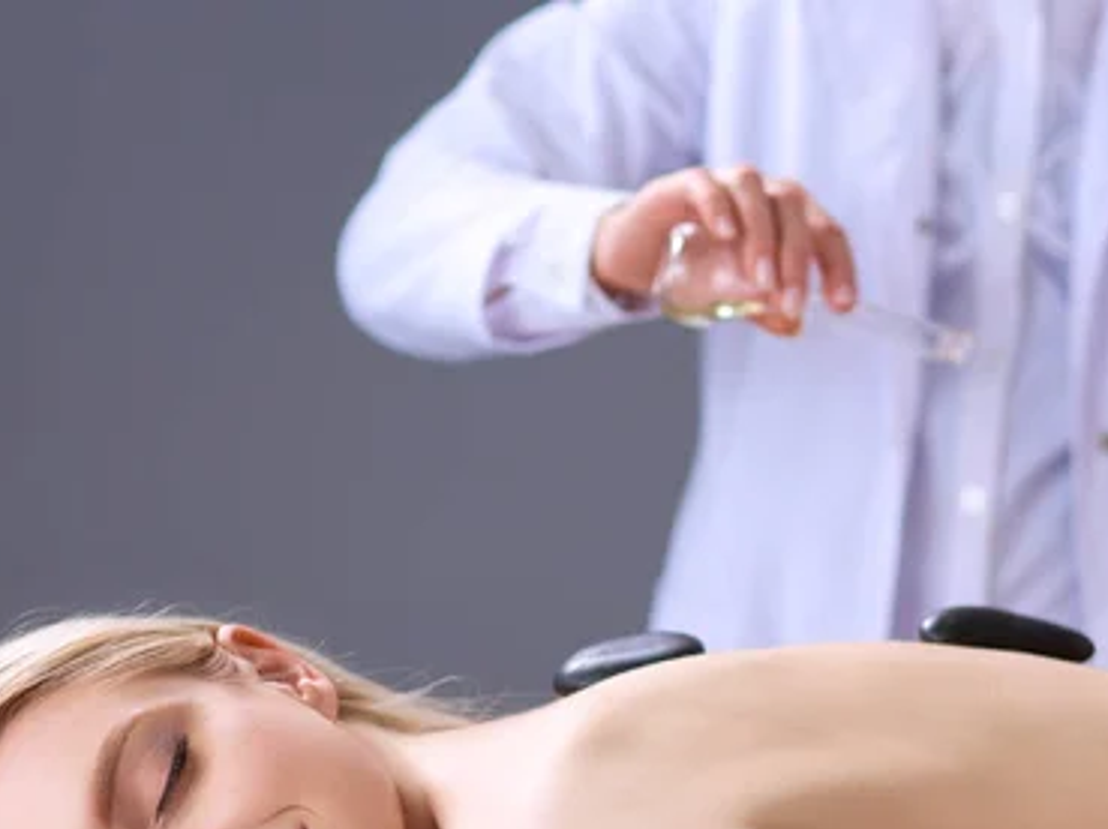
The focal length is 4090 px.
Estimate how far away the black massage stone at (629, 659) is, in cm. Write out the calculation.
Edges: (552, 684), (698, 639)
Physical size ≈ 5.9 cm
Apparent size = √((698 − 552)² + (684 − 639)²) = 153 px
Distance = focal length × physical size ÷ apparent size = 4090 × 5.9 ÷ 153 = 157.7 cm
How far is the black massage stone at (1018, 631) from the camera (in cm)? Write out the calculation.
Edges: (923, 622), (1095, 645)
Physical size ≈ 6.7 cm
Apparent size = √((1095 − 923)² + (645 − 622)²) = 174 px
Distance = focal length × physical size ÷ apparent size = 4090 × 6.7 ÷ 174 = 157.5 cm
